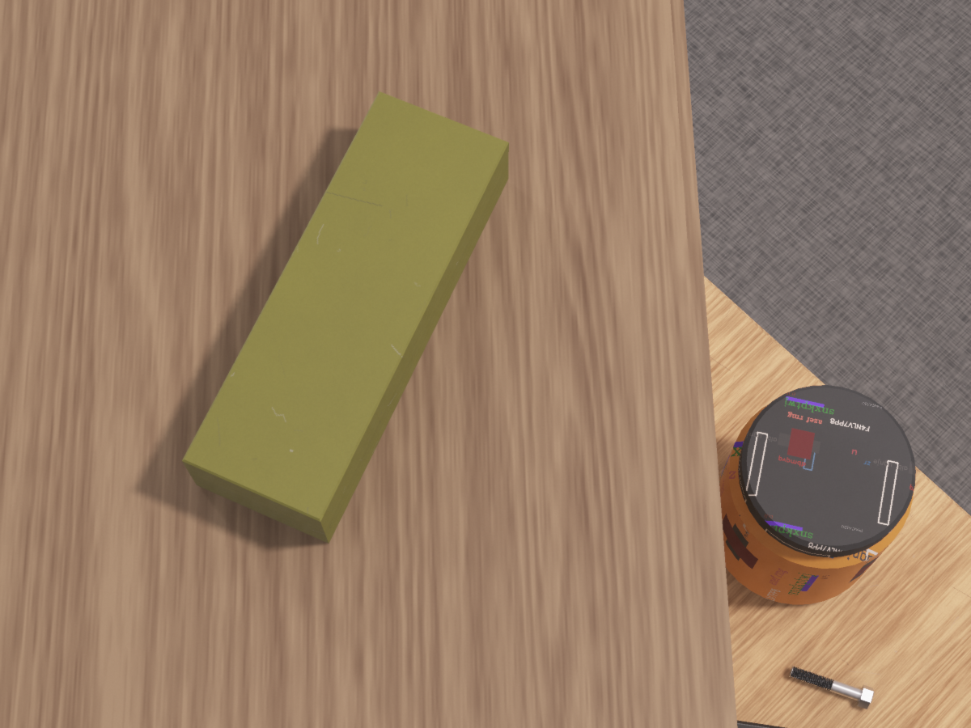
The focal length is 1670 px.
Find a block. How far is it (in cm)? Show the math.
Pixel: (349, 317)
Opposite edges: (251, 509), (444, 117)
Apparent size = sqrt((444 - 251)**2 + (509 - 117)**2) = 437 px
Physical size ~ 12.1 cm
Depth = focal length * physical size / apparent size = 1670 * 12.1 / 437 = 46.2 cm
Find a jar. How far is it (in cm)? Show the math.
Pixel: (814, 493)
Opposite edges: (730, 454), (896, 537)
Apparent size = sqrt((896 - 730)**2 + (537 - 454)**2) = 186 px
Physical size ~ 8.1 cm
Depth = focal length * physical size / apparent size = 1670 * 8.1 / 186 = 72.7 cm
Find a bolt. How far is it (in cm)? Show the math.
Pixel: (836, 687)
Opposite edges: (790, 672), (872, 699)
Apparent size = sqrt((872 - 790)**2 + (699 - 672)**2) = 86 px
Physical size ~ 4.0 cm
Depth = focal length * physical size / apparent size = 1670 * 4.0 / 86 = 77.7 cm
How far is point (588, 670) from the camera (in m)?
0.436
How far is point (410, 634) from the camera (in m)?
0.440
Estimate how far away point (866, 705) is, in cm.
79.3
